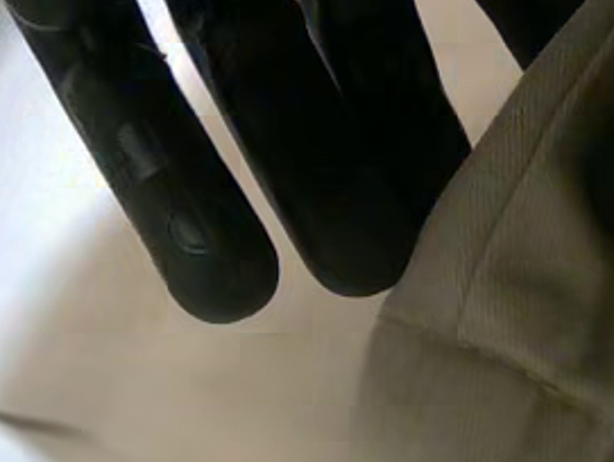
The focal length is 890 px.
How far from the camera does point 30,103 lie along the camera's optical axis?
0.626 meters

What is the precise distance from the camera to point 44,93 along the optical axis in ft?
2.022

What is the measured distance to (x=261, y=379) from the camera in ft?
1.048

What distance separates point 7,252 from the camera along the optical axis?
0.518 metres

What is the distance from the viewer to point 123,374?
374mm

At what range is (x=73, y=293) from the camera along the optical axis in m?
0.441

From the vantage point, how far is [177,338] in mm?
363

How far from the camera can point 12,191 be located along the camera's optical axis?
56.2 centimetres

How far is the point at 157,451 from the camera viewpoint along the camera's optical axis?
1.097ft

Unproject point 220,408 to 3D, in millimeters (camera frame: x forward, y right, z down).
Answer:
(325, -30, 64)

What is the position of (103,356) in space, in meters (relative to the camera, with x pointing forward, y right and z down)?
(0.392, -0.084, 0.054)

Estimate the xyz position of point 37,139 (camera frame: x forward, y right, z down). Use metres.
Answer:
(0.582, -0.161, -0.054)
